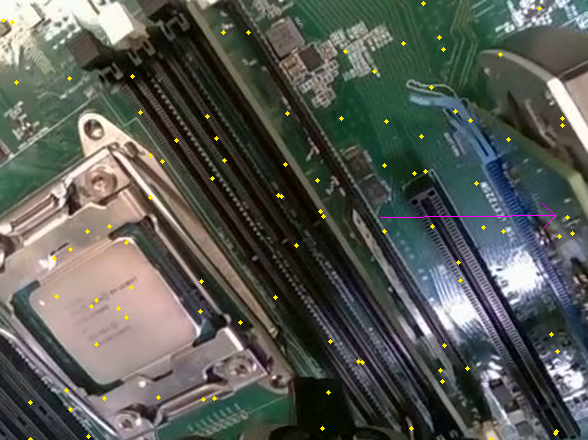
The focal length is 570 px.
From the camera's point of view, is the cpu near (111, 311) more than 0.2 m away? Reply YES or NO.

NO

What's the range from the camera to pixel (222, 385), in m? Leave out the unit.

0.177

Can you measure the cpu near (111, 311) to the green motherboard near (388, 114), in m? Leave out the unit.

0.098

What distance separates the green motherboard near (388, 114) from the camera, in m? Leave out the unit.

0.148

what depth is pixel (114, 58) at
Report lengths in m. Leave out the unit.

0.136

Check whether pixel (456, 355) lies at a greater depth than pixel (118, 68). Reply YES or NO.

YES

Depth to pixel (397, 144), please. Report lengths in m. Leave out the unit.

0.151

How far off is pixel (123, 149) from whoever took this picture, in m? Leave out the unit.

0.154

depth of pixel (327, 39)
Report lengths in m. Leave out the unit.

0.142

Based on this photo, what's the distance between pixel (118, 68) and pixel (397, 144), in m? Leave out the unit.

0.073

